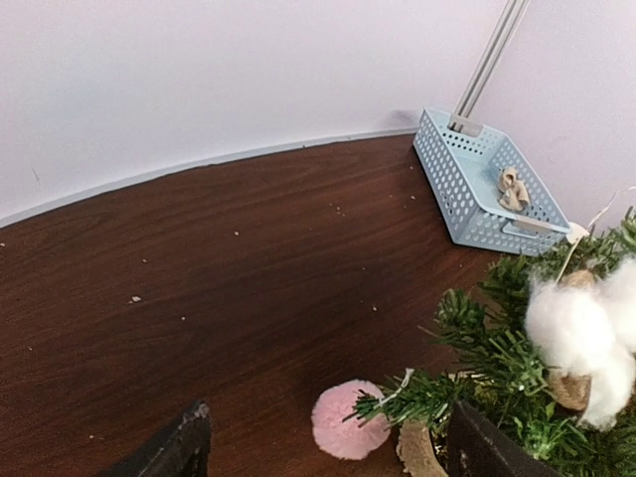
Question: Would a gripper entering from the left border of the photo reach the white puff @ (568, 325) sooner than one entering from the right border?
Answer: no

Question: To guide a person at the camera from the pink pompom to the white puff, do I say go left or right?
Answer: right

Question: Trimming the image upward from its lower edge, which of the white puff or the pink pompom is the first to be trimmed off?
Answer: the pink pompom

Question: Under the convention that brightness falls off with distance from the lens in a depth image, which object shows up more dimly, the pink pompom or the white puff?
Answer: the pink pompom

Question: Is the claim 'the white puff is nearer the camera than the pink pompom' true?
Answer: yes

